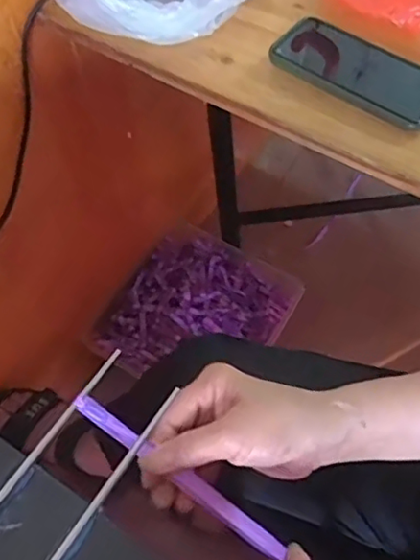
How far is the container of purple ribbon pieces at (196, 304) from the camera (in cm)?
107.9
